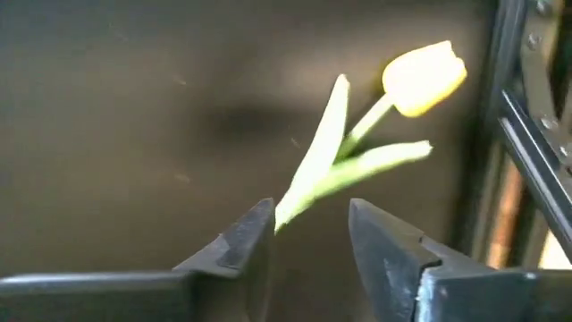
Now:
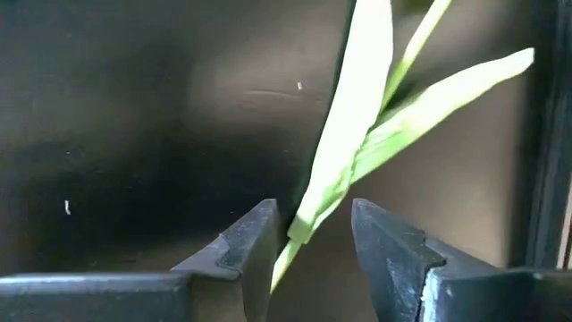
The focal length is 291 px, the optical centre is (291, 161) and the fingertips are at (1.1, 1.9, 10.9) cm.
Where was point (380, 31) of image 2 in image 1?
[338, 117]
